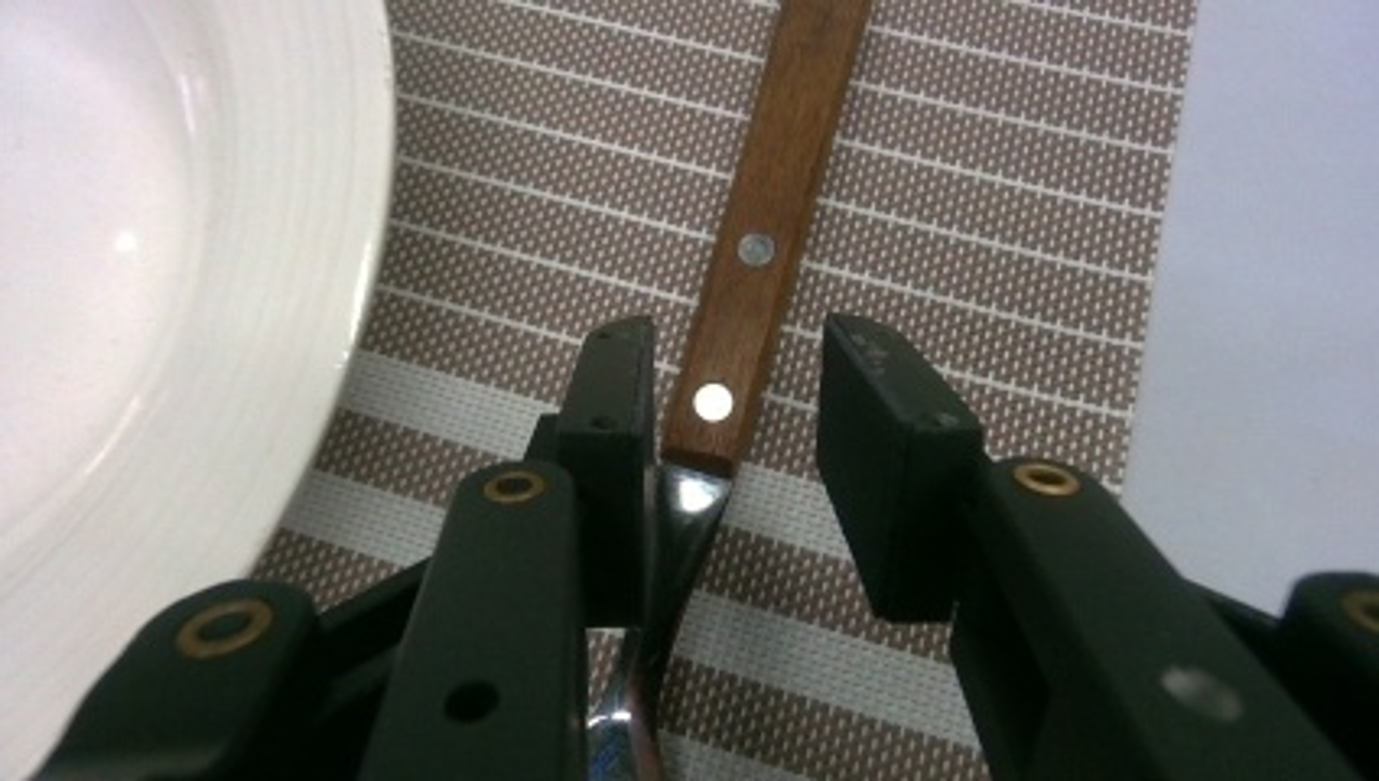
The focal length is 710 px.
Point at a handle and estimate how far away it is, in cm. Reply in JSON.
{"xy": [759, 248], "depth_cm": 12.0}
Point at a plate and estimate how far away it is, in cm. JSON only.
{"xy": [200, 112], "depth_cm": 12.4}
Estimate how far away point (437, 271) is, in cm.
13.3
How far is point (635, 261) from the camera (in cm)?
13.1
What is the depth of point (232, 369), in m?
0.098
